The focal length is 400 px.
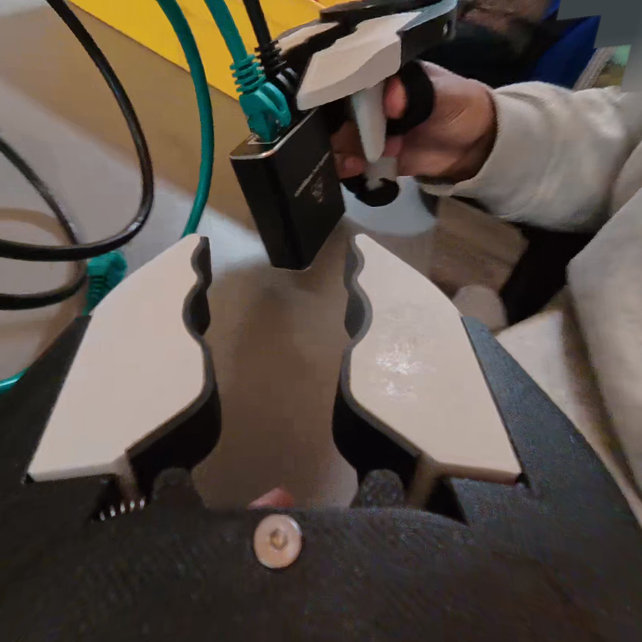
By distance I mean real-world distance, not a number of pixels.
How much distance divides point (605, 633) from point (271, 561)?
3.9 cm

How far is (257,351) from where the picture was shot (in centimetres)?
20.7

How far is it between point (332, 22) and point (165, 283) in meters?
0.197

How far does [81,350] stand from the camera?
0.262ft

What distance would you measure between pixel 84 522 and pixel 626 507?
76 mm

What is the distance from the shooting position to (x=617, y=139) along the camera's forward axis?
11.69 inches

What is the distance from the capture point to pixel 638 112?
11.65 inches

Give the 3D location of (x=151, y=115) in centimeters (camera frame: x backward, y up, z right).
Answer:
(-27.8, 15.9, -13.2)

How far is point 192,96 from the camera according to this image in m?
0.313

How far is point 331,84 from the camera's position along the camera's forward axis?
148 millimetres

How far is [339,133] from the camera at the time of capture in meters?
0.236

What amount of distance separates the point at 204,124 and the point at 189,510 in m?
0.147

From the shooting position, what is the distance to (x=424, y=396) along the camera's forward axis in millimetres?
78

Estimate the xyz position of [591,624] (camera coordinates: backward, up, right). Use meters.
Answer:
(-0.055, -0.033, 0.030)

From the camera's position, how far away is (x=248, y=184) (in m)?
0.151

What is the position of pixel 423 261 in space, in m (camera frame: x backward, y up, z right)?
(-0.307, 0.049, 0.074)
